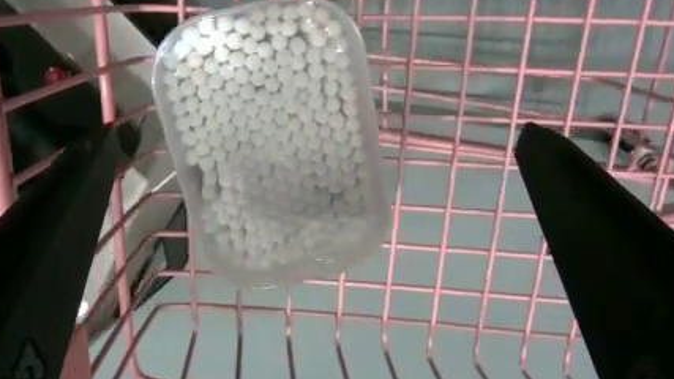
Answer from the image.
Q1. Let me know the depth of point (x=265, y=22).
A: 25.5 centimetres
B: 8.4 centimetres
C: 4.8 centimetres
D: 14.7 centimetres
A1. D

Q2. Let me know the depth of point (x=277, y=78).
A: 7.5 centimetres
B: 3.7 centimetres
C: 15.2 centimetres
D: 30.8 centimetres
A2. C

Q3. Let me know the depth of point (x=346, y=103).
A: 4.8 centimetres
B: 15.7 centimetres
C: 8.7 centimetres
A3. B

